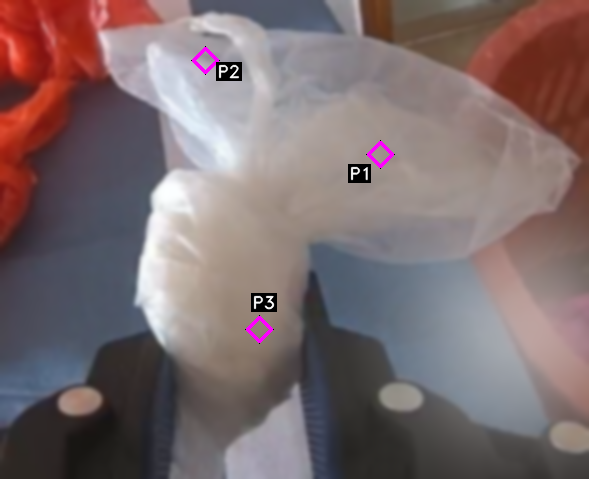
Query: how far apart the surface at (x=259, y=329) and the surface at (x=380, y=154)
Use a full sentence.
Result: In the real scene, the surface at (x=259, y=329) and the surface at (x=380, y=154) are separated by 51 millimetres, point to point.
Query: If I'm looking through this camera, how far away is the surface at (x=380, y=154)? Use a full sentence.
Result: From where the picture was taken, the surface at (x=380, y=154) is about 128 millimetres away.
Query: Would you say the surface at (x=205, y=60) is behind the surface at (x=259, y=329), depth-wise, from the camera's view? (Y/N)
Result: Y.
